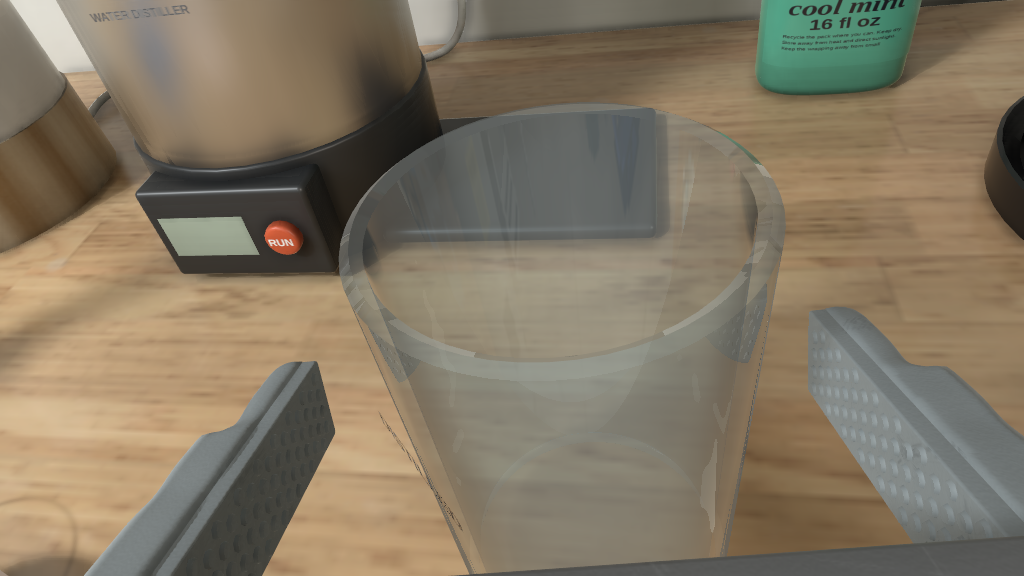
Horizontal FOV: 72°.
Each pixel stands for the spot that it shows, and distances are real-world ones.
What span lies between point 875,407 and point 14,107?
0.478 meters

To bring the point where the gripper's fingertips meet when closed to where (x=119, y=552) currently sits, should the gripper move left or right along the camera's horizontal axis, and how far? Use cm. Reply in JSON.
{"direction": "left", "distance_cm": 7.0}

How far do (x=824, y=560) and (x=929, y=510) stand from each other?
0.155ft

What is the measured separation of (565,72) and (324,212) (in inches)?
9.27

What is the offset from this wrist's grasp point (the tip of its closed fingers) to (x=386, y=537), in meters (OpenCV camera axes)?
(-0.056, 0.070, 0.092)

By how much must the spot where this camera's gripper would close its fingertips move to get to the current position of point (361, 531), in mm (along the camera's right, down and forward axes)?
(-66, 69, 95)

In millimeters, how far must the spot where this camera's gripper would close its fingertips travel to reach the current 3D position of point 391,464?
138

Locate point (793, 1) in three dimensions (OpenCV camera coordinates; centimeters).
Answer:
(15.8, -16.1, 39.7)

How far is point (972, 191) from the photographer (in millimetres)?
348

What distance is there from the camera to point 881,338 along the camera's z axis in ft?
0.448

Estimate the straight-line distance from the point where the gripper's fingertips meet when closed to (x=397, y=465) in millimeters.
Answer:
136

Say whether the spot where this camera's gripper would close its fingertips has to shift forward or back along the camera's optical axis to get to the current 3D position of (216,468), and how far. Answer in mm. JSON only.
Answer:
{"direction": "back", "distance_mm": 38}

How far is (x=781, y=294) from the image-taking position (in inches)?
12.39

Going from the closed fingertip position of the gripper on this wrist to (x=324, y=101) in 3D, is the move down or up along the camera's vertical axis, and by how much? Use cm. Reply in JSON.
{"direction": "up", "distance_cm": 10.6}

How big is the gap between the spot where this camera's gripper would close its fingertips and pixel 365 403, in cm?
16.0

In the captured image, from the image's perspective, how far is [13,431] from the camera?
319mm

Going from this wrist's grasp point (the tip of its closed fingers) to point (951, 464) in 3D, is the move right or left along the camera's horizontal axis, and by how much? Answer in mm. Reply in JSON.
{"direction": "right", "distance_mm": 52}

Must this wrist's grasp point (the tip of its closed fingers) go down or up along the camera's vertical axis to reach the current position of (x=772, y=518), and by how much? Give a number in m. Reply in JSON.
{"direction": "down", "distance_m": 0.058}

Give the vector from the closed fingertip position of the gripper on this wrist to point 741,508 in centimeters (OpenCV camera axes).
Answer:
(6.8, 5.6, 8.1)

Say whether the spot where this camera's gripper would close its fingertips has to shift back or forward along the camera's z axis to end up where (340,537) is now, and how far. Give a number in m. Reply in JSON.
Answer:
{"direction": "forward", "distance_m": 0.094}
